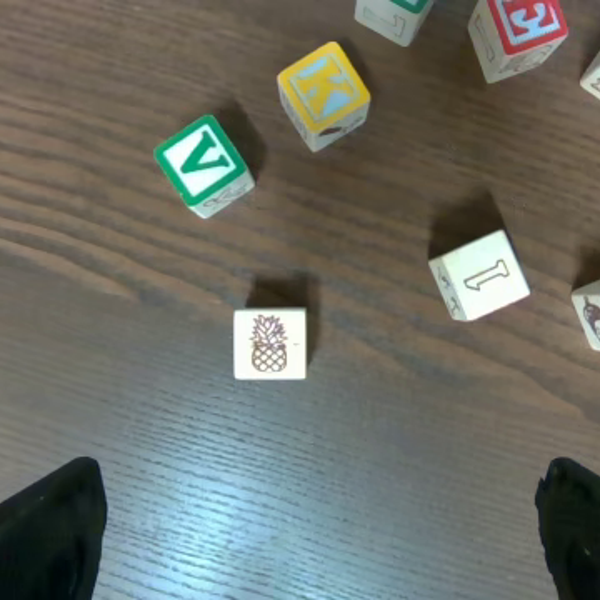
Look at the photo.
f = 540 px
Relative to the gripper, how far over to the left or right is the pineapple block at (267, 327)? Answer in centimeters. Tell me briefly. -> Something like 2.0 cm to the left.
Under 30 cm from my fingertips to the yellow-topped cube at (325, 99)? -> yes
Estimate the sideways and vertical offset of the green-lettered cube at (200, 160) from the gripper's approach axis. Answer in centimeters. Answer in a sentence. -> The gripper should go 4.9 cm to the left and 2.5 cm up.
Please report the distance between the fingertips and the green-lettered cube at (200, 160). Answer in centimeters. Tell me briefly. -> I'd put it at 16.9 cm.
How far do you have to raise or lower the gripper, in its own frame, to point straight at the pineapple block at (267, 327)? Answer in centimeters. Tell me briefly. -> It's 3.8 cm down in the gripper's frame.
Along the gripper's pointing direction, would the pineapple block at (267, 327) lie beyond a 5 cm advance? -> yes
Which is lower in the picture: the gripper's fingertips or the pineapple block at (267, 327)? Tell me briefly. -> The gripper's fingertips are lower in the picture.
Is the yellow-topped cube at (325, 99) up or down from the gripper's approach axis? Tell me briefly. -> It's up in the gripper's frame.
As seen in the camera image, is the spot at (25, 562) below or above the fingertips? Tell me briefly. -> In the camera image, the spot at (25, 562) is below the fingertips.
